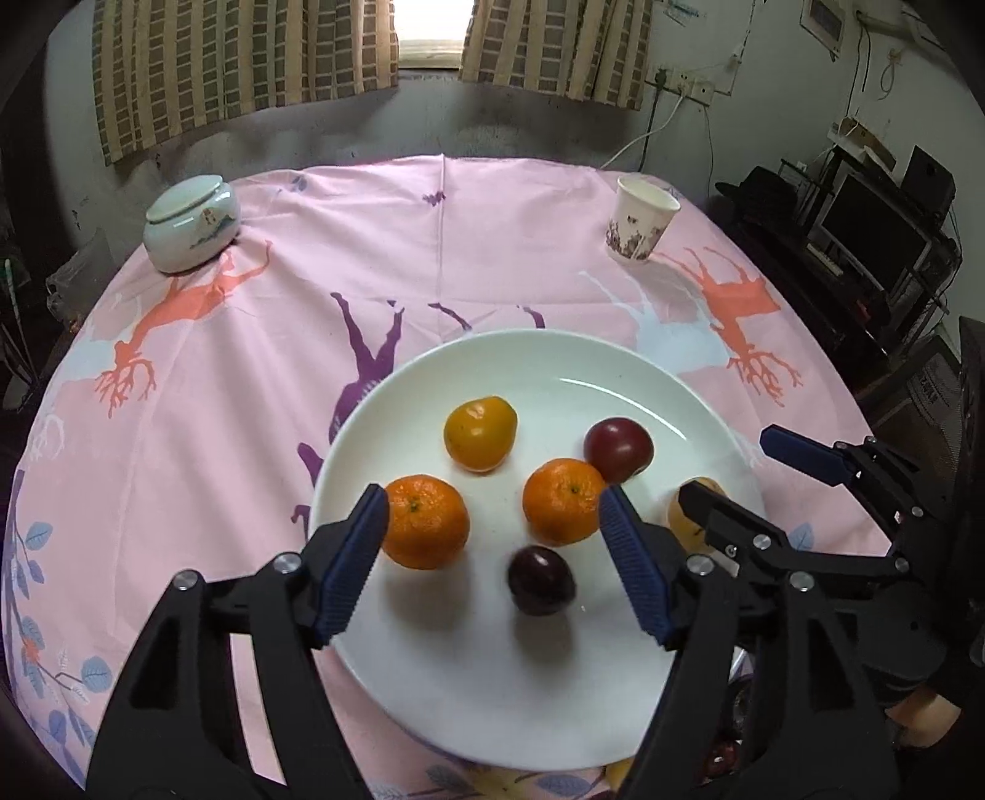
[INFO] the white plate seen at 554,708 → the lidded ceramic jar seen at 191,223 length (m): 0.520
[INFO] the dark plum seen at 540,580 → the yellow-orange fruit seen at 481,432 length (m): 0.081
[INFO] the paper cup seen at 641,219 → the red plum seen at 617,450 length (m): 0.262
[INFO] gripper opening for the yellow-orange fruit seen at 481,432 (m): 0.043
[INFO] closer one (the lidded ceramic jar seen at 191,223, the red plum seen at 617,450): red plum
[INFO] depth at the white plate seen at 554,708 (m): 0.136
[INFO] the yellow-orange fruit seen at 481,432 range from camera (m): 0.195
